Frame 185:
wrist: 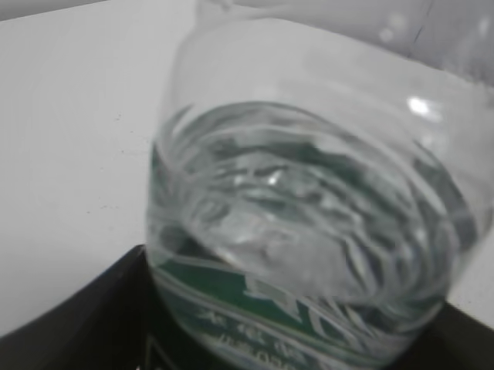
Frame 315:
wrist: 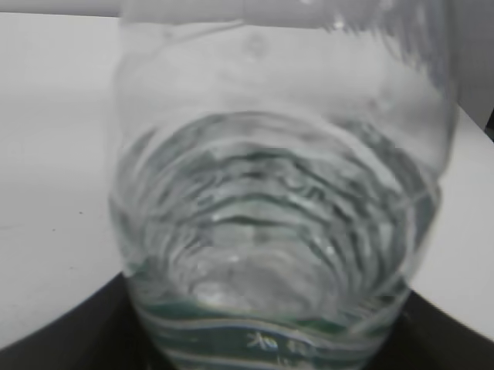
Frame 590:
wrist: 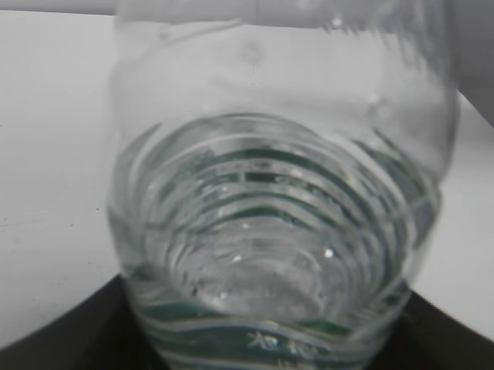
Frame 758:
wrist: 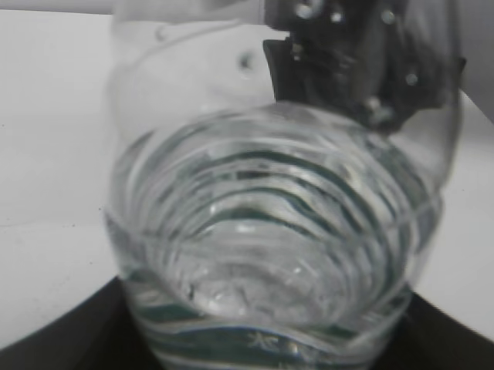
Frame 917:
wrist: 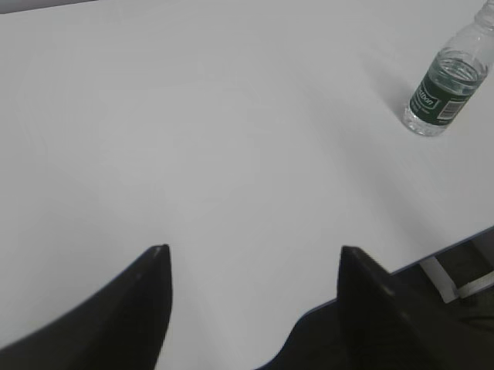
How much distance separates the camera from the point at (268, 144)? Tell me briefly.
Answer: Roughly 0.480 metres.
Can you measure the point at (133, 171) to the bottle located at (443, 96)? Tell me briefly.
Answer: Just about 0.371 metres.
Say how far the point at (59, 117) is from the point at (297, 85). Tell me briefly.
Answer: The distance is about 0.322 metres.
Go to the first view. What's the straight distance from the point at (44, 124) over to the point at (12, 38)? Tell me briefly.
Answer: My estimate is 0.104 metres.
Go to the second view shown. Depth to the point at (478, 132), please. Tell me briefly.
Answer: Estimated at 0.300 metres.
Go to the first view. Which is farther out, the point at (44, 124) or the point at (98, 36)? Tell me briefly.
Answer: the point at (98, 36)
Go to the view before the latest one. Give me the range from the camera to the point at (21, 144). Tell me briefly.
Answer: The point at (21, 144) sits about 0.216 metres away.
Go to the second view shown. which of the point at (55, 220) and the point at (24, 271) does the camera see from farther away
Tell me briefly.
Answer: The point at (55, 220) is further away.
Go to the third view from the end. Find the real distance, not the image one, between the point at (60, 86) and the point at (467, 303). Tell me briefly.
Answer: My estimate is 0.277 metres.
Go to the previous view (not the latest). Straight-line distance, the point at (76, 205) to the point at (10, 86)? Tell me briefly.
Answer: Close to 0.136 metres.
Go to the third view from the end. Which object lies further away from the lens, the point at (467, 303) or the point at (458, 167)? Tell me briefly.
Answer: The point at (458, 167) is the farther one.
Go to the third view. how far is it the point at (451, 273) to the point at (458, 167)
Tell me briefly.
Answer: 0.099 metres
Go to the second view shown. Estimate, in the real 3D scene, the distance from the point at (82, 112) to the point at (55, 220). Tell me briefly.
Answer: roughly 0.100 metres
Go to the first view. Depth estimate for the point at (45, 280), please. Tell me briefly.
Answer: 0.132 metres from the camera.
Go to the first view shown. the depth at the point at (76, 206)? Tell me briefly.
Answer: Maybe 0.162 metres.
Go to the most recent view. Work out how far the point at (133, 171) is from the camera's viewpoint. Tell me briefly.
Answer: That's 0.434 metres.
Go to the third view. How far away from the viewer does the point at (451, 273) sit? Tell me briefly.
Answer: 0.179 metres.
